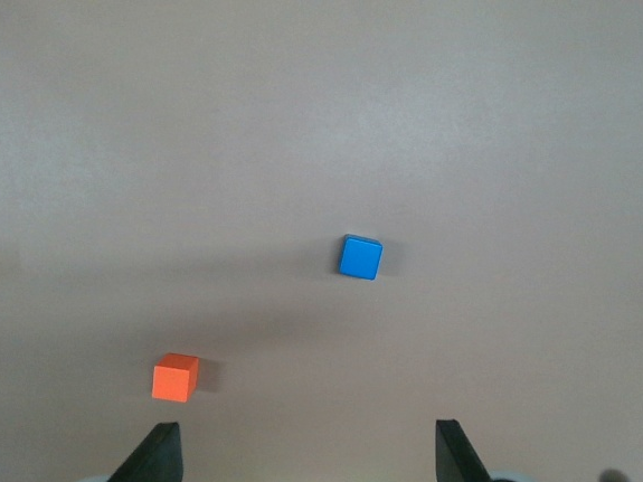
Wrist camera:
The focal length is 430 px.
Q1. Need depth of the blue block from the camera.
A1. 57.9 centimeters

Q2. What translation, sideways and vertical only, points the jaws at the blue block?
A2. 4.6 centimeters to the right / 3.5 centimeters up

